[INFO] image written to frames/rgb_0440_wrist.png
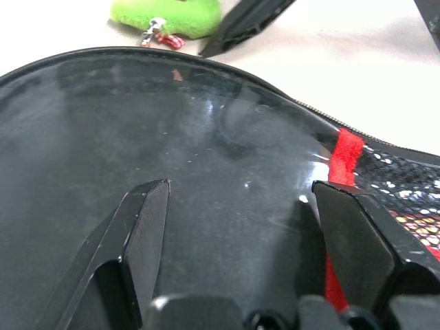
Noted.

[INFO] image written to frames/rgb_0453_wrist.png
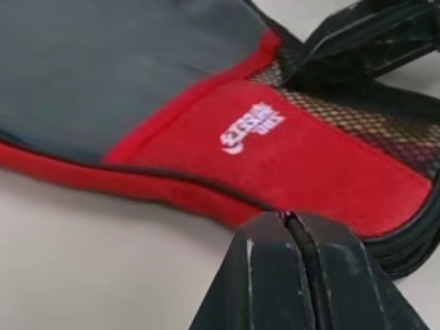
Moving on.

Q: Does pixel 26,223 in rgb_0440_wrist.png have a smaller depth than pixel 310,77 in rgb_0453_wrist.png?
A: Yep
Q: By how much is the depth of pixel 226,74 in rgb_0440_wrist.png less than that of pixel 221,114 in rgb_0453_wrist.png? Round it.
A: 0.13 m
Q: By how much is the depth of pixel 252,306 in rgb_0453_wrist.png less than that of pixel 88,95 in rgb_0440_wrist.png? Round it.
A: 0.07 m
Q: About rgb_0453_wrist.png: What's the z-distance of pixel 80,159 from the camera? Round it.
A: Around 0.25 m
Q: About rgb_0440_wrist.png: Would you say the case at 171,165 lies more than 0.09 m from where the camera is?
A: Yep
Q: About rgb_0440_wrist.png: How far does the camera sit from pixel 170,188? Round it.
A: Around 0.11 m
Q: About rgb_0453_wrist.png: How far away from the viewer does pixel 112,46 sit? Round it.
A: Around 0.31 m
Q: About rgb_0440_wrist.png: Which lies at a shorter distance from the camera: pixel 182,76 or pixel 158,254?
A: Pixel 158,254
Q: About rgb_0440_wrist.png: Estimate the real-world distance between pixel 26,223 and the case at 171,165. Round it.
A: Around 0.06 m
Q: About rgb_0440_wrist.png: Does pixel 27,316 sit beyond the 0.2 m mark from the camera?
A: Nope
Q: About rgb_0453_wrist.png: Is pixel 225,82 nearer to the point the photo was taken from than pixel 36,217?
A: Nope
